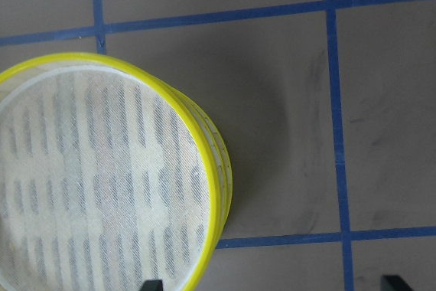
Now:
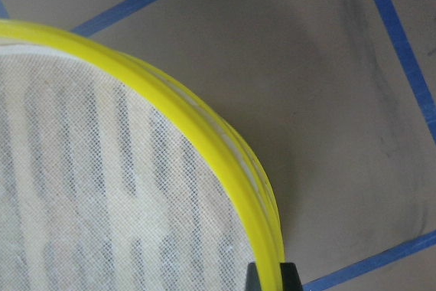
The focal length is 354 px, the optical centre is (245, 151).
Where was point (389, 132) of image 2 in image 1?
[311, 161]
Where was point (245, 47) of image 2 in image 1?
[241, 75]
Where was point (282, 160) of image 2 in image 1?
[239, 154]
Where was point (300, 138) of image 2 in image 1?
[255, 144]
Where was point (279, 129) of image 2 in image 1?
[244, 133]
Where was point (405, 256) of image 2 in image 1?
[294, 243]
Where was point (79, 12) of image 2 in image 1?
[147, 13]
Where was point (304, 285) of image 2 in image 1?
[224, 240]
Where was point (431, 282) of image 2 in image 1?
[305, 266]
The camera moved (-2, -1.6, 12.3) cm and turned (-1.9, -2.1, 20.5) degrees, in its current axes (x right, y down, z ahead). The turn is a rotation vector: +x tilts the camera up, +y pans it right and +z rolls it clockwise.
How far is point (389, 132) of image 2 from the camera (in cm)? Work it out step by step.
Same point in image 1: (311, 161)
Lens distortion: small
With the camera's turn undone = (311, 161) rotated by (1.9, 2.1, -20.5) degrees = (322, 123)
Shift in x = 322 - 389 = -67 px
Pixels from centre = 322 - 245 = 77 px
Depth = (focal length * move right - pixels from centre * move ahead) / shift = (354 * (-2) - 77 * 12.3) / (-67) = (-708 - 947.1) / (-67) = -1655.1 / (-67) = 24.7 cm
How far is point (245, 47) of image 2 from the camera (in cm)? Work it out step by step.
Same point in image 1: (241, 75)
Lens distortion: small
With the camera's turn undone = (241, 75) rotated by (1.9, 2.1, -20.5) degrees = (225, 67)
Shift in x = 225 - 245 = -20 px
Pixels from centre = 225 - 245 = -20 px
Depth = (focal length * move right - pixels from centre * move ahead) / shift = (354 * (-2) - (-20) * 12.3) / (-20) = (-708 - (-246)) / (-20) = -462 / (-20) = 23.1 cm
